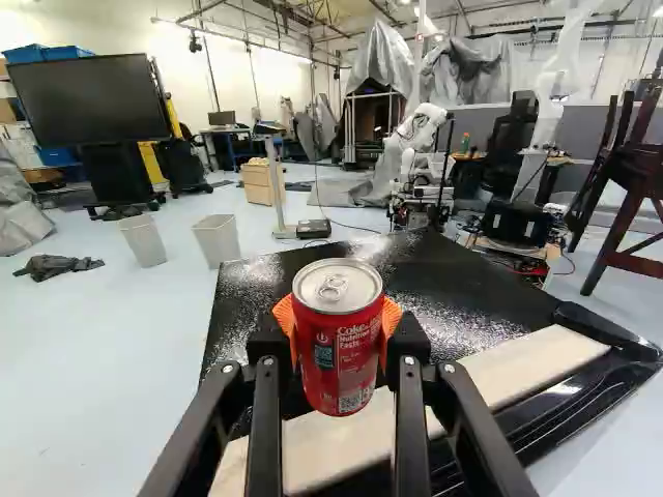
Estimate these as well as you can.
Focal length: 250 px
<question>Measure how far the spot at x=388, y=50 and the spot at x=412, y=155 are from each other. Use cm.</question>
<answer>Looks like 323cm.</answer>
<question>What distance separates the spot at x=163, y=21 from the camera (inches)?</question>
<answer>178in, roughly.</answer>
